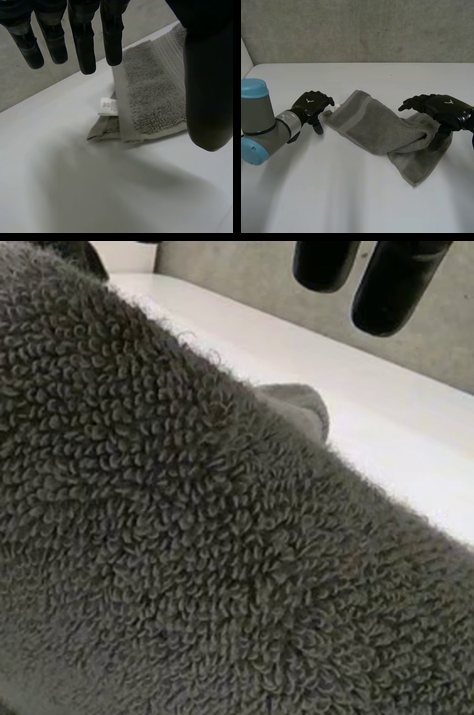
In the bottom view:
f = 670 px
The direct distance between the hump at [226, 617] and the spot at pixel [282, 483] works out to 21 mm.
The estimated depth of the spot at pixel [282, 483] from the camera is 99 mm.
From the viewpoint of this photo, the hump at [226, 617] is 97 mm away.
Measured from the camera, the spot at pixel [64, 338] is 87 mm away.
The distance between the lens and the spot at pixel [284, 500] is 99 mm.
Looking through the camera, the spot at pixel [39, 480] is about 87 mm away.
